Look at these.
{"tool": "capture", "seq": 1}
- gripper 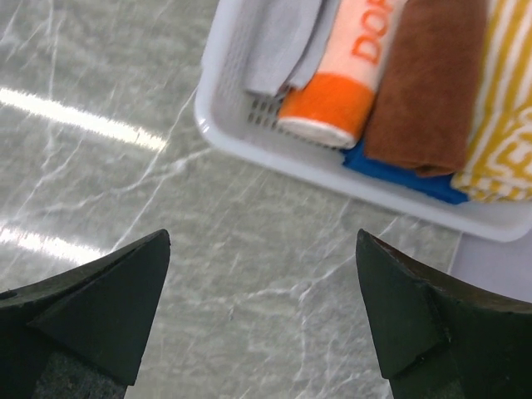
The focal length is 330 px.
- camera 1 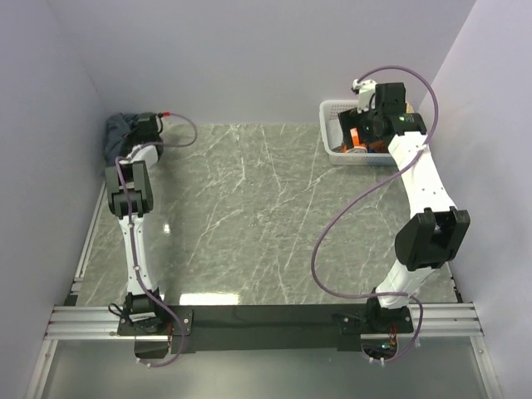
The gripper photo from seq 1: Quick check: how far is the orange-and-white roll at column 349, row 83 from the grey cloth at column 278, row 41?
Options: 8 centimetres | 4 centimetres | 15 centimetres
8 centimetres
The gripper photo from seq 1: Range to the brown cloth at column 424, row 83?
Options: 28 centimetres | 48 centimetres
28 centimetres
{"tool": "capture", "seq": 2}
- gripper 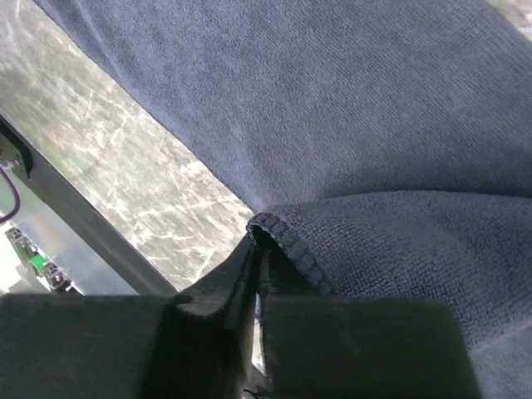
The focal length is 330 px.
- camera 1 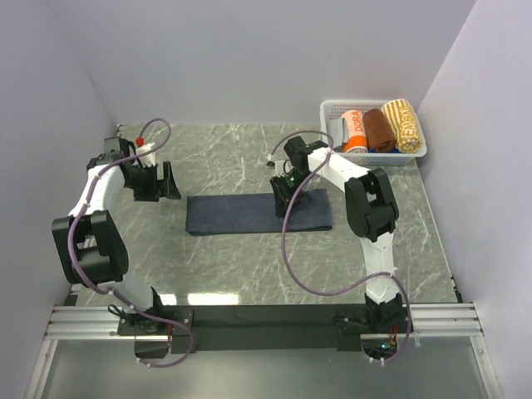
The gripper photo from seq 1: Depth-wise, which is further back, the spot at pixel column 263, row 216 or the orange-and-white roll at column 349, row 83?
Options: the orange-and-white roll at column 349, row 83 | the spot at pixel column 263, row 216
the spot at pixel column 263, row 216
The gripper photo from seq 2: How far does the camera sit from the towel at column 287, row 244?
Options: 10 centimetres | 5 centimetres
10 centimetres
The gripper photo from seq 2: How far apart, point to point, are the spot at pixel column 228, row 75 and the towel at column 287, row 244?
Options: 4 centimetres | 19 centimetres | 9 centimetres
9 centimetres
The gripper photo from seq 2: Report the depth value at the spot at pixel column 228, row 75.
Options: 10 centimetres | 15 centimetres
15 centimetres
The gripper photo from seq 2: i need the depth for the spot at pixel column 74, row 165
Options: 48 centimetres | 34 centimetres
34 centimetres
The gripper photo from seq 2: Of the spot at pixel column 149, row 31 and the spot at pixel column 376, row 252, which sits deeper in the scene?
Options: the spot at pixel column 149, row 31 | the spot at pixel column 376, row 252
the spot at pixel column 149, row 31
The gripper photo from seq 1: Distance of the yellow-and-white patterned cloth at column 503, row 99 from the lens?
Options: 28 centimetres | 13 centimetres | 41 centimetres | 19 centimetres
28 centimetres
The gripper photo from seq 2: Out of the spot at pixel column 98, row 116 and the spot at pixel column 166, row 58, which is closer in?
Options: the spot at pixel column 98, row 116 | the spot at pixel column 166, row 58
the spot at pixel column 166, row 58
